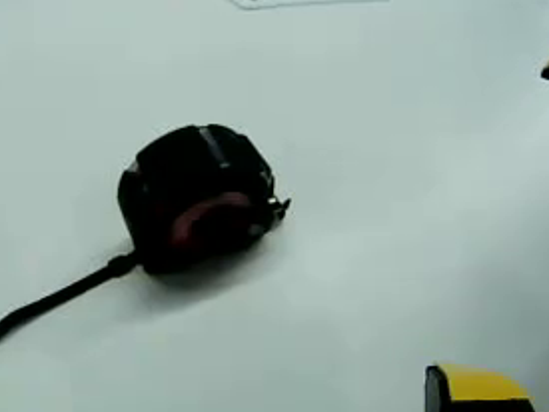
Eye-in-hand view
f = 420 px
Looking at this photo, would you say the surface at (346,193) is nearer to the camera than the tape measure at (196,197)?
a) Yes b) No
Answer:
b)
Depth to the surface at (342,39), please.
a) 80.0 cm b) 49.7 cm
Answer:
b)
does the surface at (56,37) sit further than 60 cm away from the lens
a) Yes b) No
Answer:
b)
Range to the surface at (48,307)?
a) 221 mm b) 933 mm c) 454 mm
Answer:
a)
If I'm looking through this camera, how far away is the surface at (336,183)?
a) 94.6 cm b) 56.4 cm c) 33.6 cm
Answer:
c)
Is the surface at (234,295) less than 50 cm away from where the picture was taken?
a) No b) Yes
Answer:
b)
